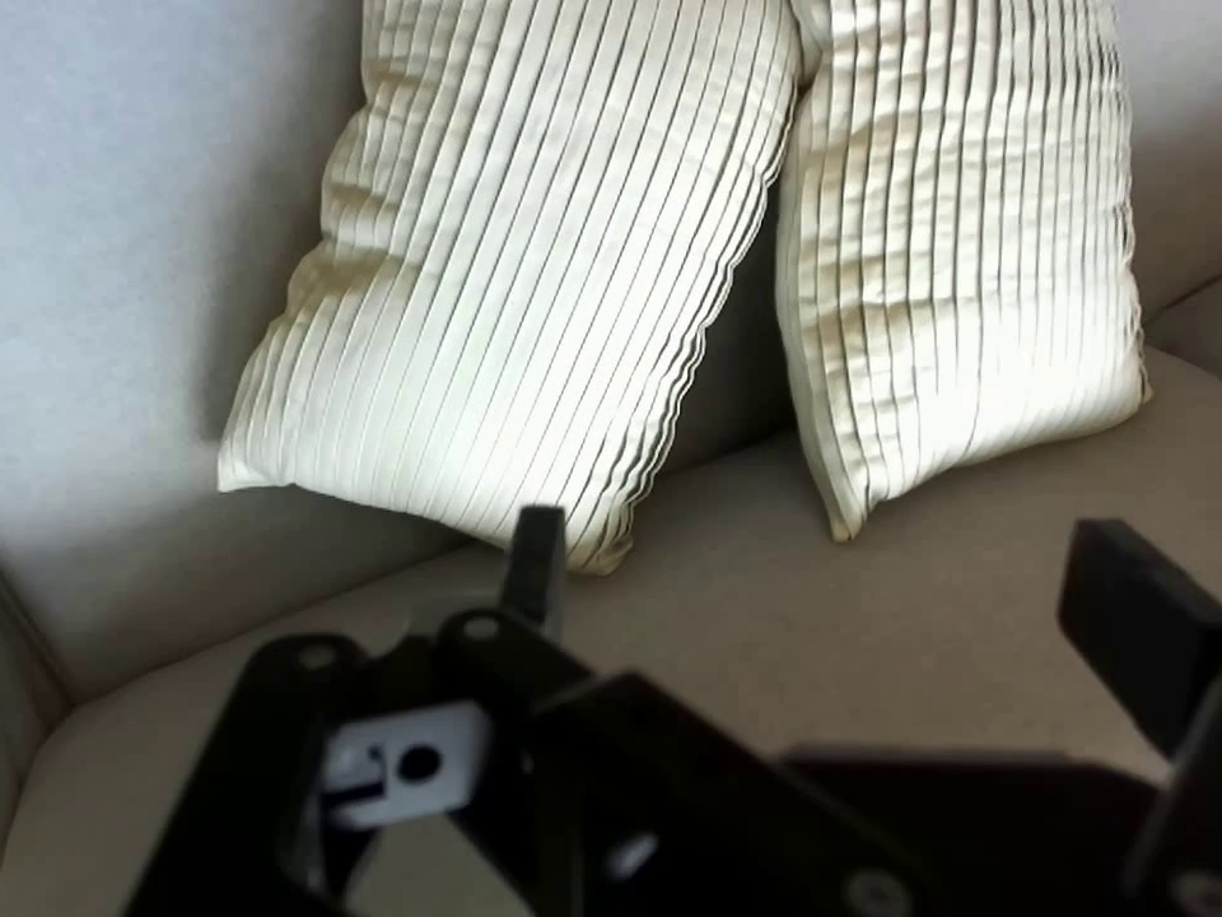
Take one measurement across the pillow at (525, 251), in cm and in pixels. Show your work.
Physical size ≈ 24.7 cm
Endpoints: (323, 185), (715, 314)
Apparent size = √((715 - 323)² + (314 - 185)²) = 413 px
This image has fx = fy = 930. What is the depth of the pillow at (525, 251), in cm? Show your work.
Distance = focal length × physical size / apparent size = 930 × 24.7 / 413 = 55.6 cm
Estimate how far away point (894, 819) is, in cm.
8.8
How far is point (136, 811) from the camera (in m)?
0.575
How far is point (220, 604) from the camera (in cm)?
69.7
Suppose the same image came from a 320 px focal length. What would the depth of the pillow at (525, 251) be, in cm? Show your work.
Distance = focal length × physical size / apparent size = 320 × 24.7 / 413 = 19.1 cm
